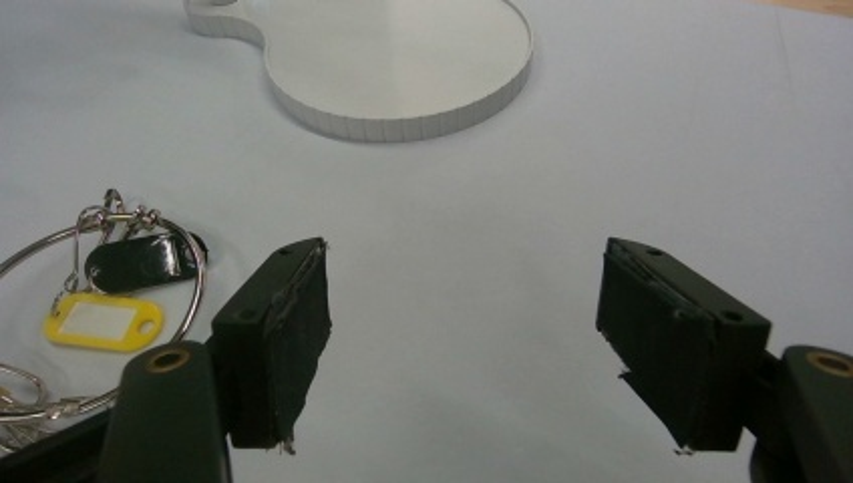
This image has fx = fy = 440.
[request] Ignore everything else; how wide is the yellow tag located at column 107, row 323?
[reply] About 0.022 m.
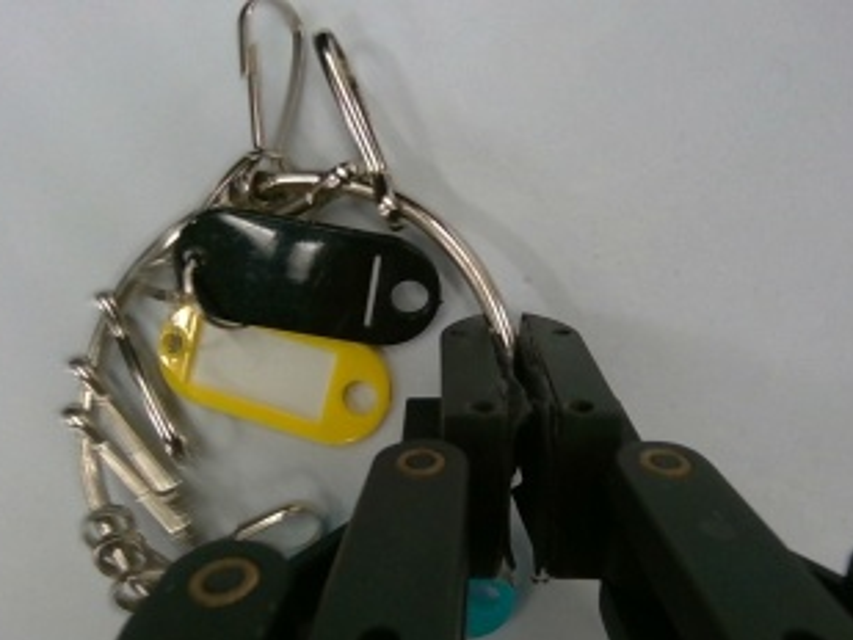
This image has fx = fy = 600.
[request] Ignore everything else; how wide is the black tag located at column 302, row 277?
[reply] About 0.021 m.
